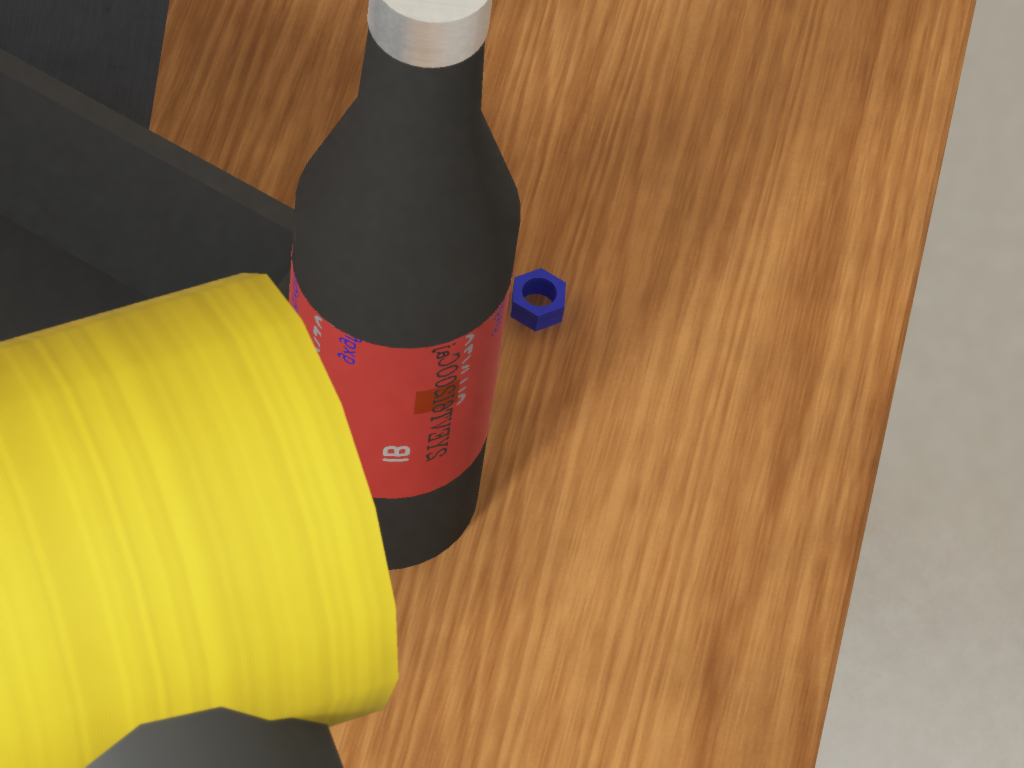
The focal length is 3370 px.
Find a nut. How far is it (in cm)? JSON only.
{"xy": [542, 287], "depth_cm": 104.8}
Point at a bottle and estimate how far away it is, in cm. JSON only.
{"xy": [412, 268], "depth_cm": 87.1}
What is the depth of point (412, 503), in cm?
96.2
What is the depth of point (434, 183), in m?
0.856
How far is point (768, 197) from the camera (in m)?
1.081
